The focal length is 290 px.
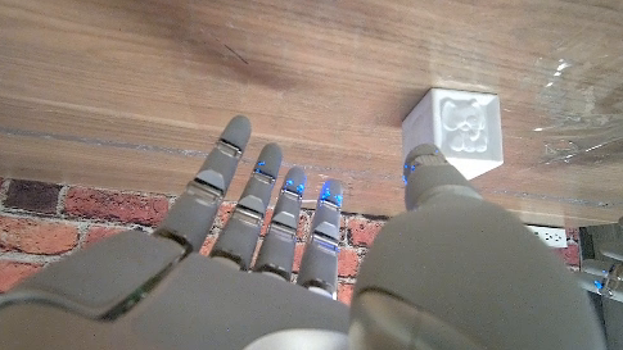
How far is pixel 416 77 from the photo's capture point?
0.698 ft

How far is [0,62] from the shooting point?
0.20 metres

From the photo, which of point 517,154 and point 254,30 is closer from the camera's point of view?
point 254,30

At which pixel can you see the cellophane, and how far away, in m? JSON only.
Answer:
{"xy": [603, 104], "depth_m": 0.241}

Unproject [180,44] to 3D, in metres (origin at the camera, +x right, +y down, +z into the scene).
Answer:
(-0.084, -0.076, 0.187)

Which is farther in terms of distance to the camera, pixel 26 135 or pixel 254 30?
pixel 26 135

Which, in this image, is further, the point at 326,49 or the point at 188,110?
the point at 188,110

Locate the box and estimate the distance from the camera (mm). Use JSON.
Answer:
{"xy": [461, 130], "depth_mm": 220}

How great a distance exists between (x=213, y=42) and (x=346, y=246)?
0.55 meters

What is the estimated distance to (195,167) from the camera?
0.41 metres

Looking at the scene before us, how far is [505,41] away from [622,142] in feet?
0.75

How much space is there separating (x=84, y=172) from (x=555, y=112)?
60.5 cm

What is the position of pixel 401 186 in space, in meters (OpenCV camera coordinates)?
(0.144, 0.019, 0.470)

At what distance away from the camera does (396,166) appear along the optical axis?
379 millimetres

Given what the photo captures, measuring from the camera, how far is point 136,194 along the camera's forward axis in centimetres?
56.1

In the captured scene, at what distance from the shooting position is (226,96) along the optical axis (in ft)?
0.79

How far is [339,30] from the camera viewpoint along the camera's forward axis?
0.573 feet

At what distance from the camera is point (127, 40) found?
0.18 m

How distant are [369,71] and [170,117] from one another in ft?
0.61
